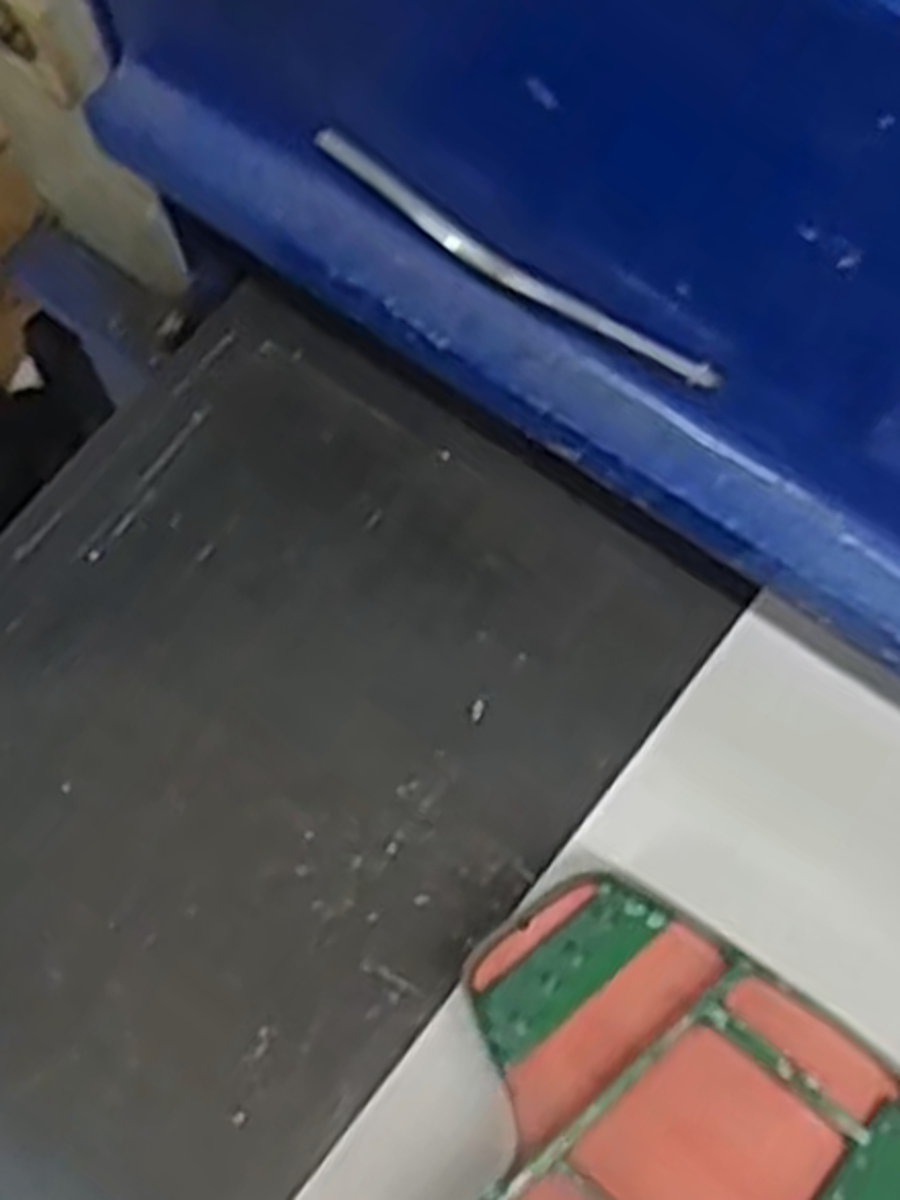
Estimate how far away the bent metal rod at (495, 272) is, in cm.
46.4
